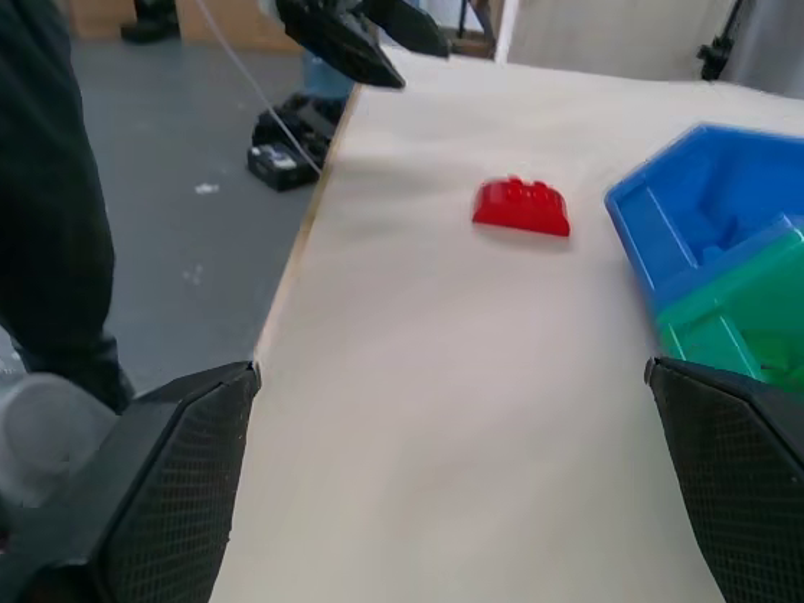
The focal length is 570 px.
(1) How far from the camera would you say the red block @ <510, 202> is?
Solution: 34.5 cm
